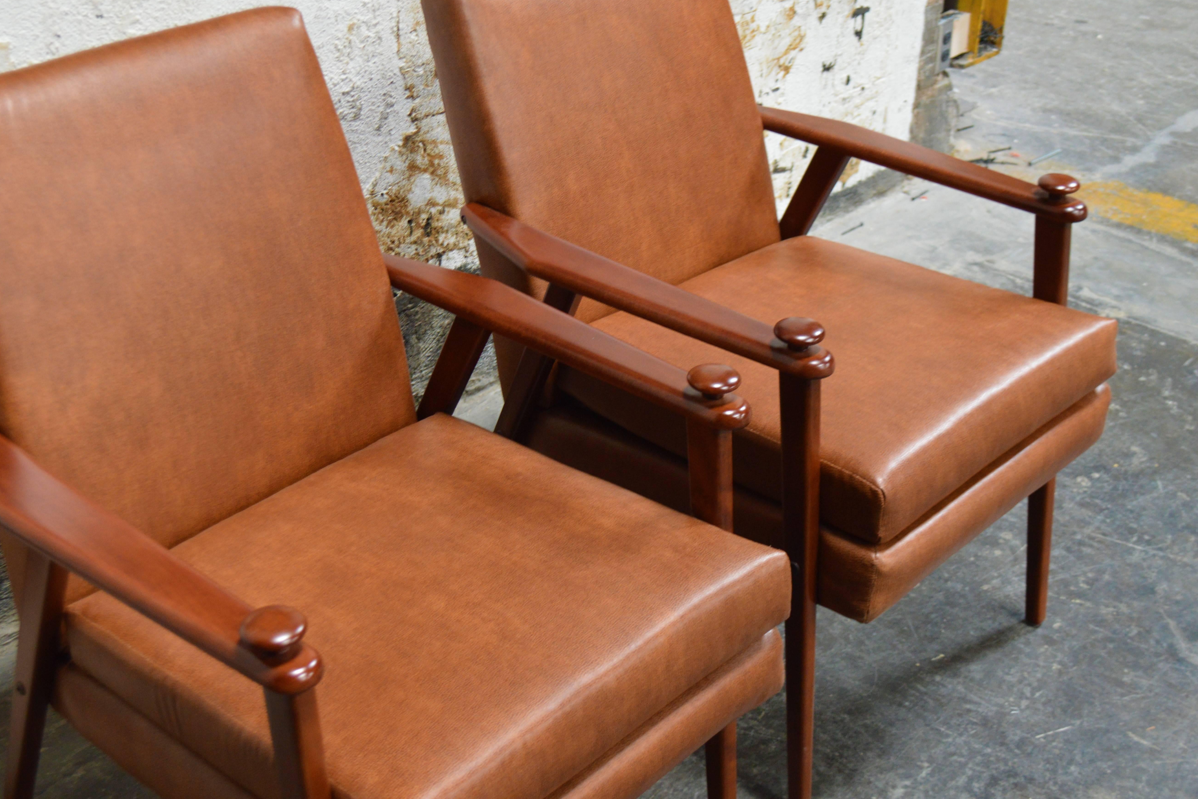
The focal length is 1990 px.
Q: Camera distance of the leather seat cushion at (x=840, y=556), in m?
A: 2.094 m
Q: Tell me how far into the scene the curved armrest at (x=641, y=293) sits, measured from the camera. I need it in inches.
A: 83.7 in
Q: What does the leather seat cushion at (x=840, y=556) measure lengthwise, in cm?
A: 62.6 cm
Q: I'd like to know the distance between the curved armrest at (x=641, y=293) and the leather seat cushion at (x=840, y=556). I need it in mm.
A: 348 mm
